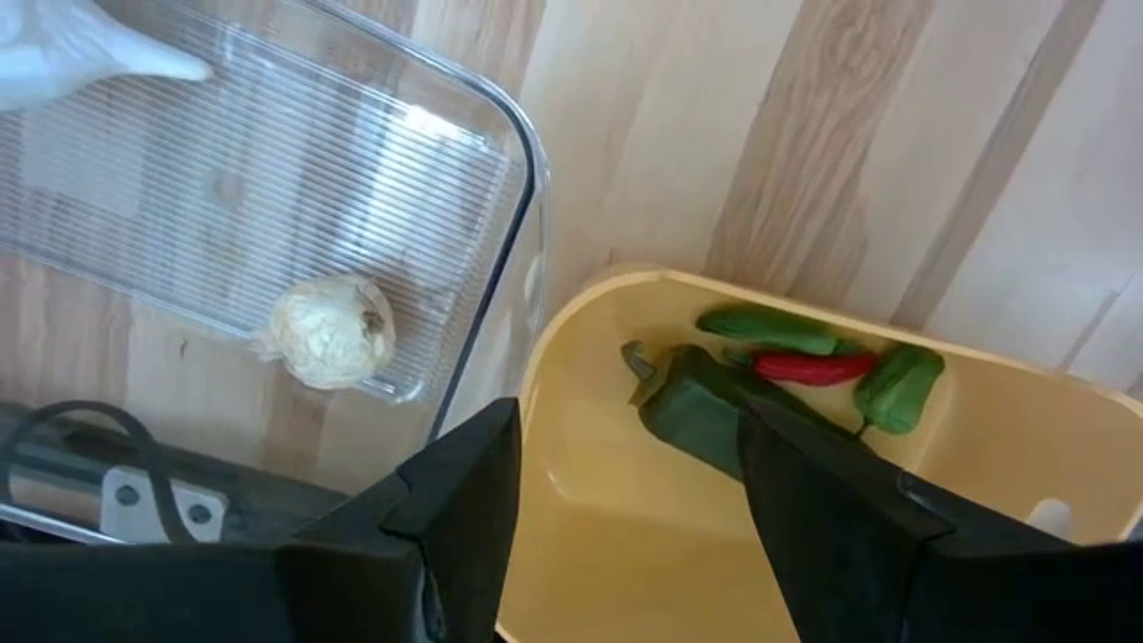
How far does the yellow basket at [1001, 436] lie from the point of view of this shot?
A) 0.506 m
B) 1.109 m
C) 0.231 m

C)

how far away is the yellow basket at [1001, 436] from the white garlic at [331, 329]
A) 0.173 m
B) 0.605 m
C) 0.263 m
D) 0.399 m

C)

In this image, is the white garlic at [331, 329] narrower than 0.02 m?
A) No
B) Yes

A)

